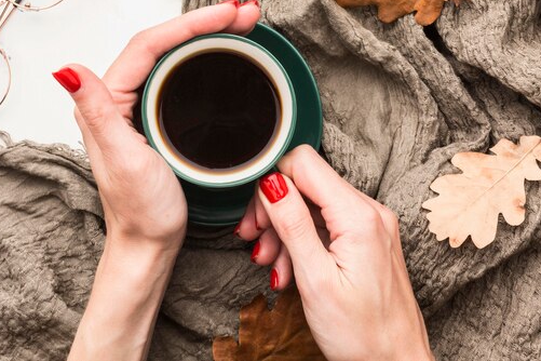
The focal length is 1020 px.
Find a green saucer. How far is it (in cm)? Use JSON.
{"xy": [301, 135], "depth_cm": 62.1}
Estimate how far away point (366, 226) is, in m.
0.565
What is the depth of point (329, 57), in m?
0.644
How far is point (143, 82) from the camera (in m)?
0.598
